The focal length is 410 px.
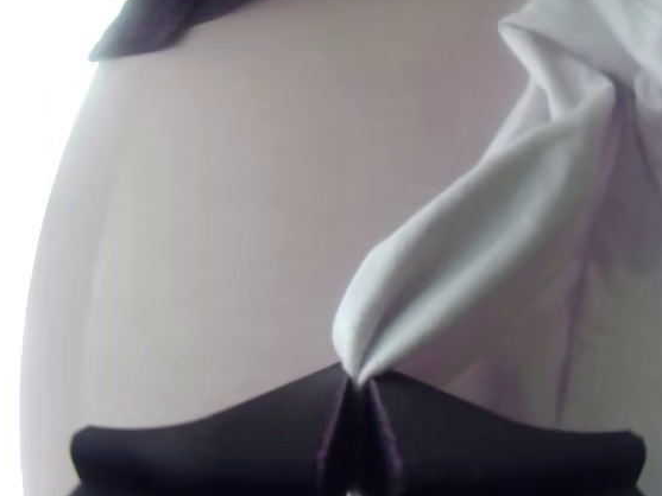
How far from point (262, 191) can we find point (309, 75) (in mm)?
81

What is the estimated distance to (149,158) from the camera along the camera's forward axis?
28.1 cm

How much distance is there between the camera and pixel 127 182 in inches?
11.18

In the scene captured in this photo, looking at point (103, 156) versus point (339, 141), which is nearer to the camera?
point (339, 141)

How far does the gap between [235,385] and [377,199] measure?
12.0 centimetres

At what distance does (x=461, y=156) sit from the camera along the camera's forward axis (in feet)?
0.62

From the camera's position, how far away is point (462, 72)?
202 millimetres

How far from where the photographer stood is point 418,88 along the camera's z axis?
209mm

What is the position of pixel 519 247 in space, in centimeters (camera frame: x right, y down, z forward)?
(5.0, 0.0, 10.2)

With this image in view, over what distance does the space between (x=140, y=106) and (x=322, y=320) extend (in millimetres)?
250

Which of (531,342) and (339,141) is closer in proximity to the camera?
(531,342)

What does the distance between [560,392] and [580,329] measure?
0.03 m

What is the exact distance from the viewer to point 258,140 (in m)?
0.24

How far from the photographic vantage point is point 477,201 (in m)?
0.11

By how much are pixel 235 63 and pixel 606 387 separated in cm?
30.1

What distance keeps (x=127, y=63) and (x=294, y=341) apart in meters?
0.33

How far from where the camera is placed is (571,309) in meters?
0.15

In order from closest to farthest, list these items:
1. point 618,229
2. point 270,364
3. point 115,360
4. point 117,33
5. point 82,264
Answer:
point 618,229
point 270,364
point 115,360
point 82,264
point 117,33

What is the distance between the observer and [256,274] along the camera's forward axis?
21.5 centimetres

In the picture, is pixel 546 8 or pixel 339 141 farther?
pixel 339 141

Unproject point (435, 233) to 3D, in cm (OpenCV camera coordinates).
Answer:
(2.8, -0.4, 10.7)

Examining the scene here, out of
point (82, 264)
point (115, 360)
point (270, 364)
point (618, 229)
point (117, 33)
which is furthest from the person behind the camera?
point (117, 33)

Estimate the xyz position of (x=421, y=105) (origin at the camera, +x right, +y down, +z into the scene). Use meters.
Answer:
(0.047, -0.077, 0.206)
